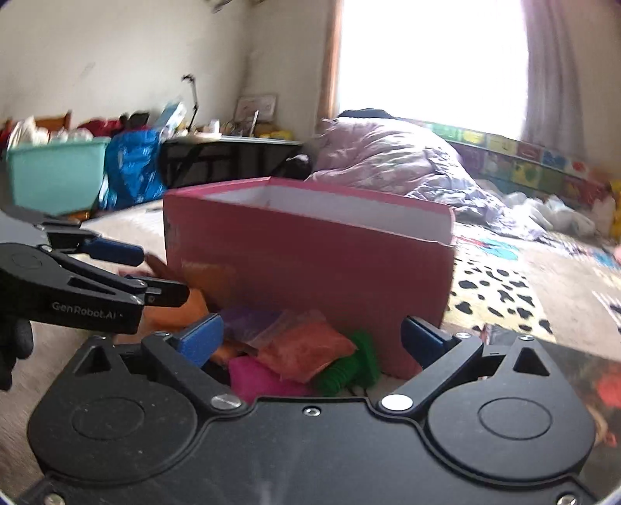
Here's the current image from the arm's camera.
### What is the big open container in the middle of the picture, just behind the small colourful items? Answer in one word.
Box

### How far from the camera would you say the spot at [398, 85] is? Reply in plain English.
Somewhere near 159.6 cm.

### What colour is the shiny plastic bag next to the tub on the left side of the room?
The plastic bag is blue.

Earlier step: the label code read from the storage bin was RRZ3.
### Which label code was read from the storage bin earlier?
It was RRZ3.

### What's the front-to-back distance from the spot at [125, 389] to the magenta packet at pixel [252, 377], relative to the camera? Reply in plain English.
Around 12.2 cm deeper.

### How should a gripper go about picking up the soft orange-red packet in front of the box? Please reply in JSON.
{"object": "orange-red packet", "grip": "gentle pinch", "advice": "Close the fingers slowly around the middle and lift straight up, without squeezing hard."}

